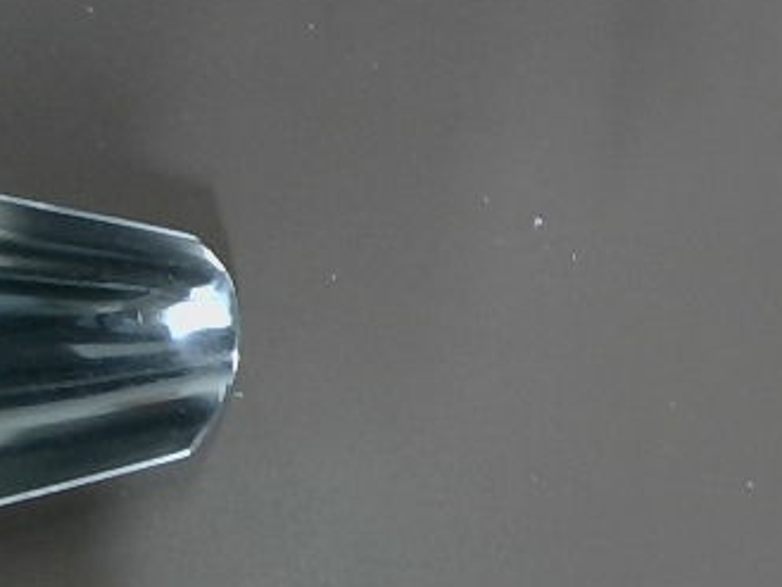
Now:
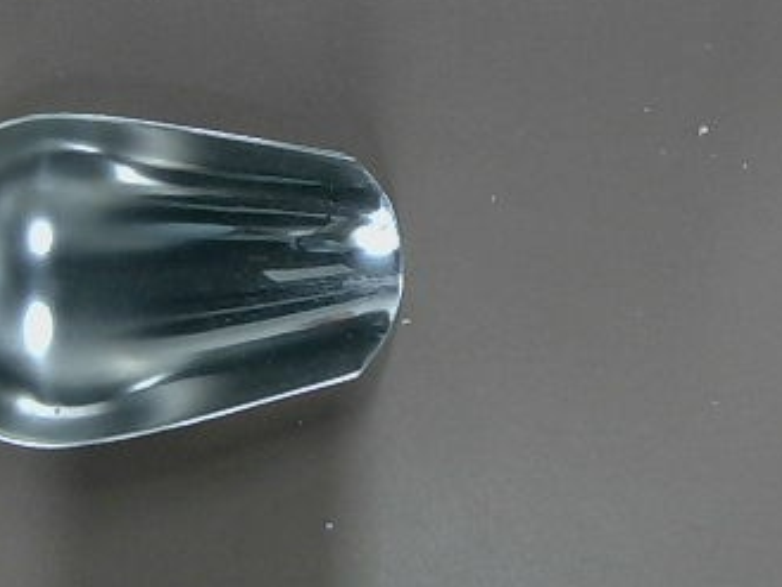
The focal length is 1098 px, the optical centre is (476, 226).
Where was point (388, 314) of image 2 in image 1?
[220, 393]
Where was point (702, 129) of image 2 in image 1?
[536, 221]
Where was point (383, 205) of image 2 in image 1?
[222, 283]
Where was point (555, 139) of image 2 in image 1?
[396, 224]
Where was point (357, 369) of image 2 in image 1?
[188, 447]
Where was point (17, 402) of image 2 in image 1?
out of view
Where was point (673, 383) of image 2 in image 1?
[497, 463]
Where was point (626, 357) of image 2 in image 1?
[453, 437]
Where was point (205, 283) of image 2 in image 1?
[32, 356]
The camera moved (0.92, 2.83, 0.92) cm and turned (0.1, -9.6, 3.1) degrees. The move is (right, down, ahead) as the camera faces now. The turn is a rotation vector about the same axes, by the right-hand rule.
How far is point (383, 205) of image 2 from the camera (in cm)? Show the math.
Match in image 1: (222, 283)
Lens distortion: small
Corrected for the turn = (222, 283) rotated by (-0.1, 9.6, -3.1) degrees = (414, 292)
Shift in y = 292 − 205 = 87 px
Pixels from centre = 292 − 226 = 66 px
Depth = (focal length × move down − pixels from centre × move ahead) / shift = (1098 × 2.83 − 66 × 0.92) / 87 = (3107.34 − 60.72) / 87 = 3046.62 / 87 = 35.0 cm
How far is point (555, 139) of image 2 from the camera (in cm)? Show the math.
Match in image 1: (396, 224)
Lens distortion: small
Corrected for the turn = (396, 224) rotated by (-0.1, 9.6, -3.1) degrees = (580, 225)
Shift in y = 225 − 139 = 86 px
Pixels from centre = 225 − 226 = -1 px
Depth = (focal length × move down − pixels from centre × move ahead) / shift = (1098 × 2.83 − (-1) × 0.92) / 86 = (3107.34 − (-0.92)) / 86 = 3108.26 / 86 = 36.1 cm
